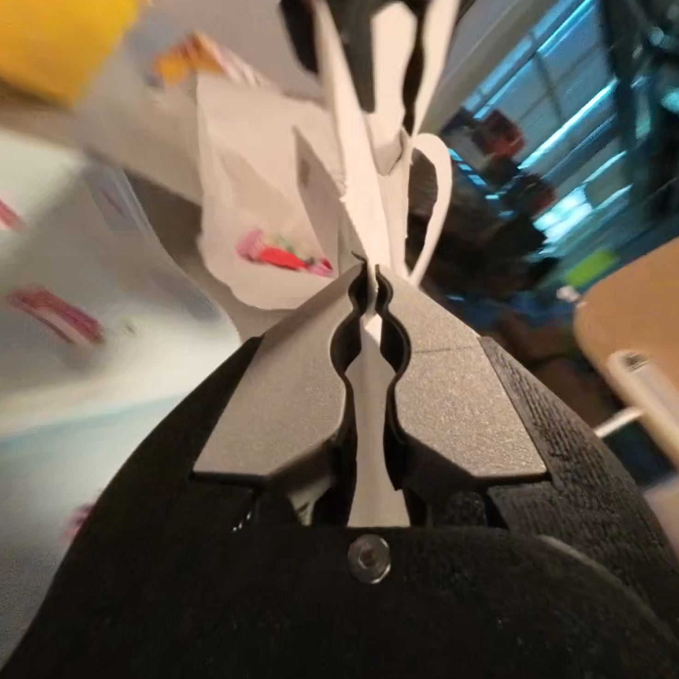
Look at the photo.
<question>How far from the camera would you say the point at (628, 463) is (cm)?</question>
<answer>321.5 centimetres</answer>
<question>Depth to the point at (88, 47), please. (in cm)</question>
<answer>25.1 centimetres</answer>
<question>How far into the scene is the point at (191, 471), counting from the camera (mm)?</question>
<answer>71 millimetres</answer>
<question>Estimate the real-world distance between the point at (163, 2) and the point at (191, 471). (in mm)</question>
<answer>3042 millimetres</answer>
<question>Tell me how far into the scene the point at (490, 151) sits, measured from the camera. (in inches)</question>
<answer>129.3 inches</answer>
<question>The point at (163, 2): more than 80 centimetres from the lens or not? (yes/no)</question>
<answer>yes</answer>
